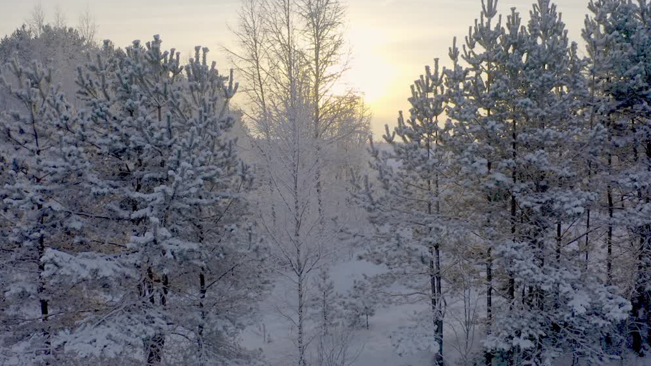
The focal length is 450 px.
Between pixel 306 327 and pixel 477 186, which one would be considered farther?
pixel 306 327

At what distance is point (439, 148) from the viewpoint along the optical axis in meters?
12.3

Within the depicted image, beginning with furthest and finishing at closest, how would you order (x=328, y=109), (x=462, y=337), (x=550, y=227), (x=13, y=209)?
(x=328, y=109)
(x=462, y=337)
(x=550, y=227)
(x=13, y=209)

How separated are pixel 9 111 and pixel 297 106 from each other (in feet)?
22.4

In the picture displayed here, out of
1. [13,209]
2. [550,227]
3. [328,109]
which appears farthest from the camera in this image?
[328,109]

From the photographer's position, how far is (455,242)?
12668mm

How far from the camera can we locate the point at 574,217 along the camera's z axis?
11.3 meters

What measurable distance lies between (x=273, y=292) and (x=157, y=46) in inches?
463

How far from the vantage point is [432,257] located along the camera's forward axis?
12356 millimetres

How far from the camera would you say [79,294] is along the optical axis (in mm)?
11098

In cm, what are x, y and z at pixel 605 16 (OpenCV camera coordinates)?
(820, -488, 1348)

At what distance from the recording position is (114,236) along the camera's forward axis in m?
10.6

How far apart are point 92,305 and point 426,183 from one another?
31.4ft

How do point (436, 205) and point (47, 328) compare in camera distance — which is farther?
point (436, 205)

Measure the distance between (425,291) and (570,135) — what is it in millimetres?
5882

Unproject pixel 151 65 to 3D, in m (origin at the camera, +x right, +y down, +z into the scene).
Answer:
(-4.26, -2.86, 10.77)

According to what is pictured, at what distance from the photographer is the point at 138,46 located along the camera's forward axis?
10.6 metres

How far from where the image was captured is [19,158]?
9.88m

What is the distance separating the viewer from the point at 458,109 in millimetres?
11804

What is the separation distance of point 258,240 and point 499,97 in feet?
23.2

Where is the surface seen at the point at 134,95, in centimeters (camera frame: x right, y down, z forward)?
(-437, -200, 1004)

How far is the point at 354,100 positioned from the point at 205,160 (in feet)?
47.9

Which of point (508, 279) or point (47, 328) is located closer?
point (47, 328)
